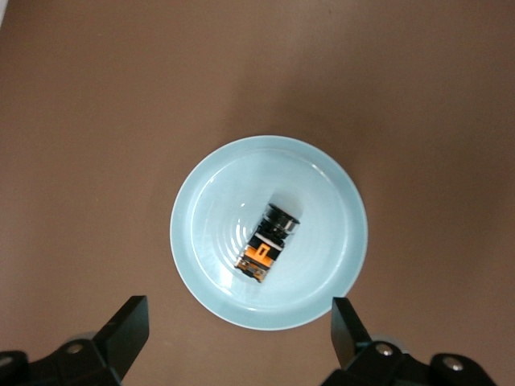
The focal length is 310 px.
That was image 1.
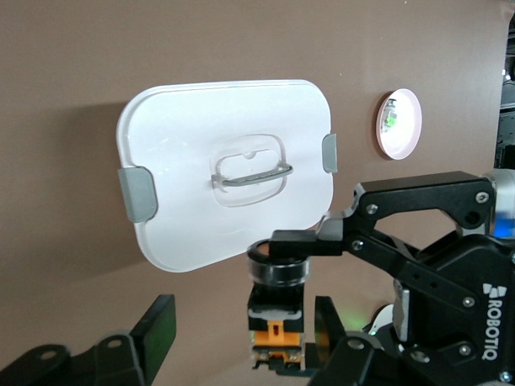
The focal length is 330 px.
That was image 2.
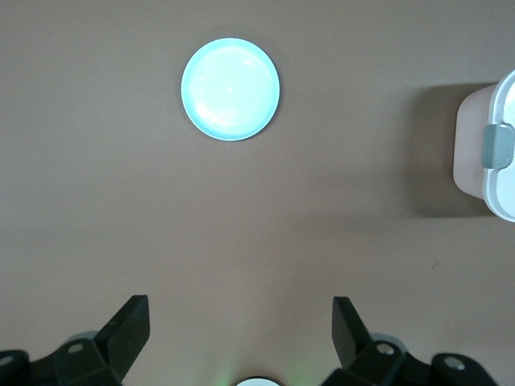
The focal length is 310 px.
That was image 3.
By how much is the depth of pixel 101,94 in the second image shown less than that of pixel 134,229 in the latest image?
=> 176mm
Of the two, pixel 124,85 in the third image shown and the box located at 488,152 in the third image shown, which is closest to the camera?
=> the box located at 488,152 in the third image shown
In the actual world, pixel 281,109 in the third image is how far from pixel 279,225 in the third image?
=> ~232mm
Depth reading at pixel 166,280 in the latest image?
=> ~676mm
